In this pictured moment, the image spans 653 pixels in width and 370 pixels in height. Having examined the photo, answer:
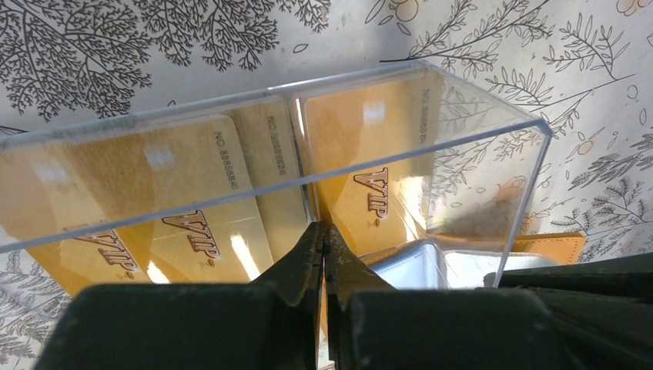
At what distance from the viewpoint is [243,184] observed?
0.436 ft

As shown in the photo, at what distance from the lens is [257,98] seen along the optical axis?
0.12 m

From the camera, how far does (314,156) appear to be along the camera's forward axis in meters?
0.14

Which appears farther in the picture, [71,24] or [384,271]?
[384,271]

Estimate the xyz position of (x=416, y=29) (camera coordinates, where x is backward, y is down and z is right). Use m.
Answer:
(-0.124, -0.060, 0.033)

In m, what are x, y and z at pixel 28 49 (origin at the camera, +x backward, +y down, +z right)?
(-0.098, -0.041, -0.089)

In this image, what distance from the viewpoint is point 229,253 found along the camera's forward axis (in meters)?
0.15

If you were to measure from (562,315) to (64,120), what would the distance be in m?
0.16

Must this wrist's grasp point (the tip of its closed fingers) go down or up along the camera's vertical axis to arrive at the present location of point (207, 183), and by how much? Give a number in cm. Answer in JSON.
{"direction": "up", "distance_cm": 2.1}

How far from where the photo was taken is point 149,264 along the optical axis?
0.14m

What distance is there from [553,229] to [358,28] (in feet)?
0.66

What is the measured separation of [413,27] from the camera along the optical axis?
123 mm

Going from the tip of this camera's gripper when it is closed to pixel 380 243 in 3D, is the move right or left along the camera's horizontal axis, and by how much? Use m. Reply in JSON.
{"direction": "right", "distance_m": 0.031}

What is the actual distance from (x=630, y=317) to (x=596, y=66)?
0.433ft

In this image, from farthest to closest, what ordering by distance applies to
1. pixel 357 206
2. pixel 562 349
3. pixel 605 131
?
pixel 605 131
pixel 357 206
pixel 562 349

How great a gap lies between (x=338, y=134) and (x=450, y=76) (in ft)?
0.18

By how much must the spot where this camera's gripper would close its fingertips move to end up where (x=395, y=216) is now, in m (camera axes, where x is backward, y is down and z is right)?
(-0.022, -0.004, 0.037)

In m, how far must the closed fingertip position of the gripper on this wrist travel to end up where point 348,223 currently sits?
0.01

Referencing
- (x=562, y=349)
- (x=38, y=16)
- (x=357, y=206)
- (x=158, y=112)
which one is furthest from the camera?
(x=357, y=206)

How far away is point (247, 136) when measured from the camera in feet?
0.41

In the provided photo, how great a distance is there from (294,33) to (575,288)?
12.3 centimetres

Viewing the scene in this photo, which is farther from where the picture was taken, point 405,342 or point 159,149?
point 159,149

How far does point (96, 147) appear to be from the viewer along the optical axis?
0.387ft

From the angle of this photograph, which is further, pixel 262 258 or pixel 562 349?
pixel 262 258

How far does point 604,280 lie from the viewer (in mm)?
92

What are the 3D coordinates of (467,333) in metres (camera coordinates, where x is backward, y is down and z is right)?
(-0.031, 0.014, 0.013)

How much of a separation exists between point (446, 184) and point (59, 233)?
177 mm
